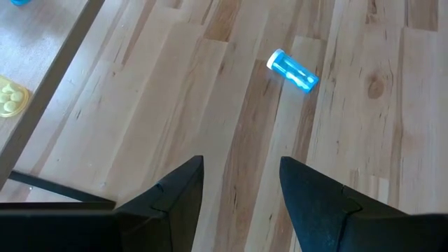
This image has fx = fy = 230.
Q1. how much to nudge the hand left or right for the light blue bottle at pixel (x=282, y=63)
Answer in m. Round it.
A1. right 0.06 meters

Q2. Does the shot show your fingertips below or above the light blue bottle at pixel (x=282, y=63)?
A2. below

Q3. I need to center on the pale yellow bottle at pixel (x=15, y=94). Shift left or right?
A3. left

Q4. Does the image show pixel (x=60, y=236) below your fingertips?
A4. yes

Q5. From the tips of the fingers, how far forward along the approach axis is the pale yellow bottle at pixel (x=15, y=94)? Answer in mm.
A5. ~221 millimeters

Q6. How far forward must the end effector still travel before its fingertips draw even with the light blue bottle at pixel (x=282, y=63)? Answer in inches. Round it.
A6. ~8 inches

